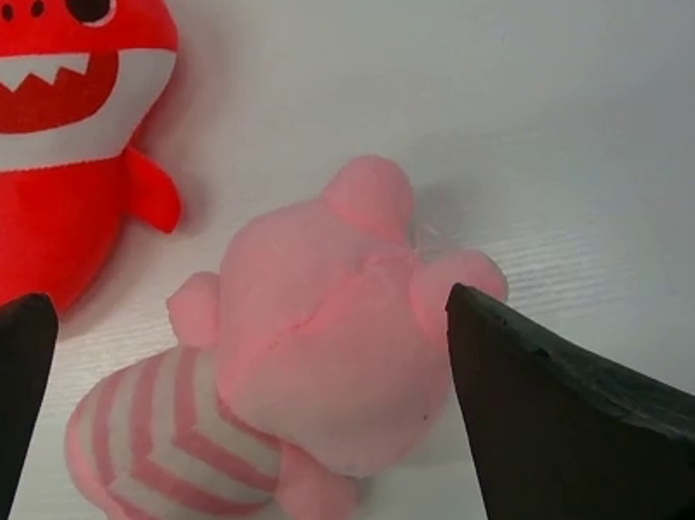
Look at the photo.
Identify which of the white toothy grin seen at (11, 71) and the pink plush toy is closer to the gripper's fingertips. the pink plush toy
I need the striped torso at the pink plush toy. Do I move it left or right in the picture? right
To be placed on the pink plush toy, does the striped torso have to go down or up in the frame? up
